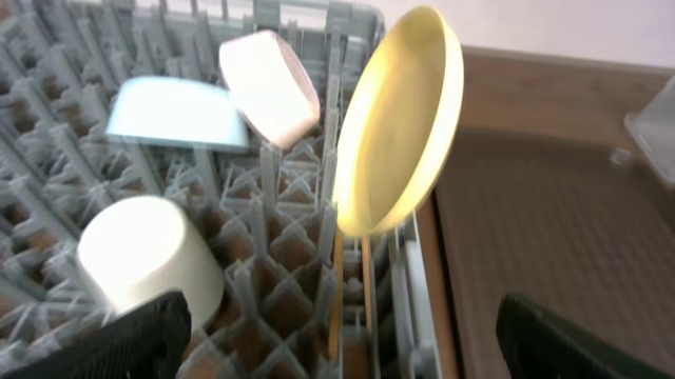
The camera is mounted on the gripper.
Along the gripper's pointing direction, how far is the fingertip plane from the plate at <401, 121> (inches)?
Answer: approximately 8.7 in
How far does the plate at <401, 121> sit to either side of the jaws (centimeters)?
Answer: 5.3 cm to the right
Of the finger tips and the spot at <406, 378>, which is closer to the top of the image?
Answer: the finger tips
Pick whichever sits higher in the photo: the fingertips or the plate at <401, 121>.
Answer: the plate at <401, 121>
